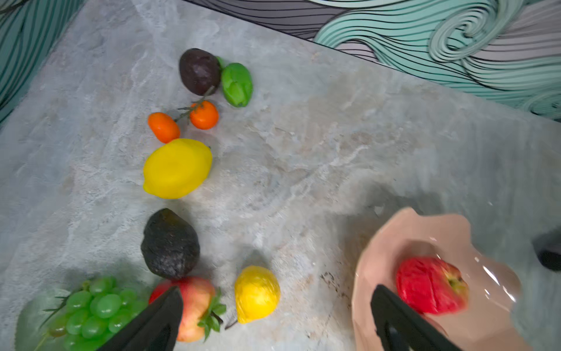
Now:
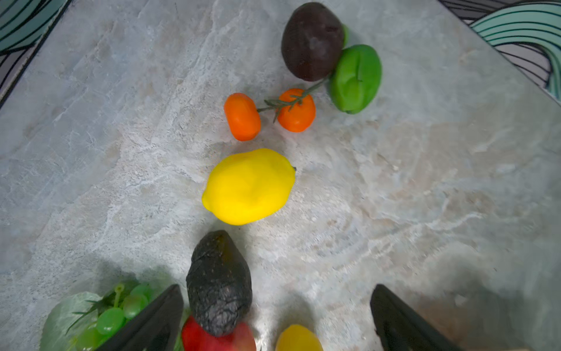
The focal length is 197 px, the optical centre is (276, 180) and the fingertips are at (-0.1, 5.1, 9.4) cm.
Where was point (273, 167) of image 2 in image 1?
[188, 146]
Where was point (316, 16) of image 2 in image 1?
[192, 53]
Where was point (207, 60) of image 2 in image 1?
[133, 103]
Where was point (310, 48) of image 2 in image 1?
[195, 72]
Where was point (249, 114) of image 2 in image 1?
[167, 122]
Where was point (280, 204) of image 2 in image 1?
[205, 172]
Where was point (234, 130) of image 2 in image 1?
[159, 136]
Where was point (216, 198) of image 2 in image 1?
[151, 177]
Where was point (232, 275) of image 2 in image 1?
[174, 226]
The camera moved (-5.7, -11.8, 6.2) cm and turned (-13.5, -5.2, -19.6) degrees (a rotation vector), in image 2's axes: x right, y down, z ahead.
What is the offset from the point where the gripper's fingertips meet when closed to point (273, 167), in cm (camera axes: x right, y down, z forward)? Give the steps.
Match in image 1: (188, 146)
Lens distortion: small
With the camera's turn undone = (188, 146) rotated by (13.5, 5.2, 19.6) degrees = (227, 71)
Shift in y = 71 - 167 = -96 px
Pixels from centre = 71 - 180 = -109 px
Depth = (focal length × move down - pixels from centre × move ahead) / shift = (197 × (-11.8) - (-109) × 6.2) / (-96) = (-2324.6 - (-675.8)) / (-96) = -1648.8 / (-96) = 17.2 cm
Right of the camera = (x - centre x) × depth / focal length = (273 - 276) × 17.2 / 197 = -0.3 cm
Down from the camera = (y - centre y) × depth / focal length = (167 - 180) × 17.2 / 197 = -1.1 cm
Offset = (right, down, depth) - fingertips = (-0.3, -1.1, 17.2) - (-0.1, 5.1, 9.4) = (-0.2, -6.2, 7.8) cm
Would closing now pinch that exact spot? no
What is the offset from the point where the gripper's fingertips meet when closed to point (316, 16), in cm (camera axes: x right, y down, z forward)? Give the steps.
Match in image 1: (192, 53)
Lens distortion: small, but non-square pixels can throw off triangulation
Estimated depth ≈ 17.4 cm
Right of the camera ≈ 3.6 cm
Down from the camera ≈ -13.5 cm
Offset = (right, down, depth) - fingertips = (3.6, -13.5, 17.4) - (-0.1, 5.1, 9.4) = (3.7, -18.6, 8.0) cm
Would closing now pinch that exact spot? no
